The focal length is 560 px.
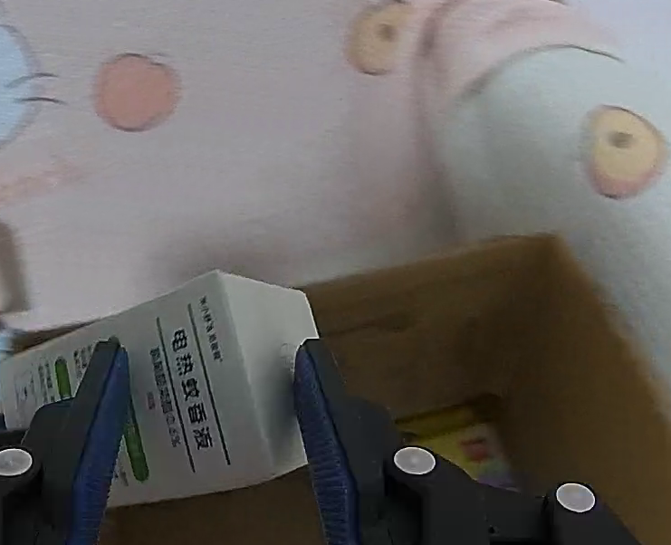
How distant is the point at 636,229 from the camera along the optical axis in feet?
0.887

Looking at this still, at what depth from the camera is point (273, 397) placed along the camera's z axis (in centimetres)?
12.1

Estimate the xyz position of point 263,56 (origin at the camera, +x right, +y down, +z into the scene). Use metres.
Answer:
(-0.056, -0.179, 0.438)

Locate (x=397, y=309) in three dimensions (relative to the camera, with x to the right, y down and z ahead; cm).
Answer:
(3.3, 2.0, 29.7)

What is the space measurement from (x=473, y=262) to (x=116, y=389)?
222 millimetres

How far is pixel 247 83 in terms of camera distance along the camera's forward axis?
447 mm

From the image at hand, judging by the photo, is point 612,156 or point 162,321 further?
point 612,156

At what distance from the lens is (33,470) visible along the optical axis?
7.4 centimetres

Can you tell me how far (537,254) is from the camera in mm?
305

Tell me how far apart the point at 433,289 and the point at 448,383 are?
94mm

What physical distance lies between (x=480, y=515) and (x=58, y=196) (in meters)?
0.485

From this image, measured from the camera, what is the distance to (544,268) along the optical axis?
1.009 ft

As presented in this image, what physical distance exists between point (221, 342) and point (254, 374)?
0.010m

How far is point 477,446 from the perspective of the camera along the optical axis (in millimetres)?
379

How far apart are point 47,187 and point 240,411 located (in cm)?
42.8

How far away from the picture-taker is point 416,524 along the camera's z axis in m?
0.079

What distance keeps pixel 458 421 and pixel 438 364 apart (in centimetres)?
7.3

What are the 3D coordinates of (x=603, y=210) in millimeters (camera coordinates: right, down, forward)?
(153, -29, 287)

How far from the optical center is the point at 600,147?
29.5cm
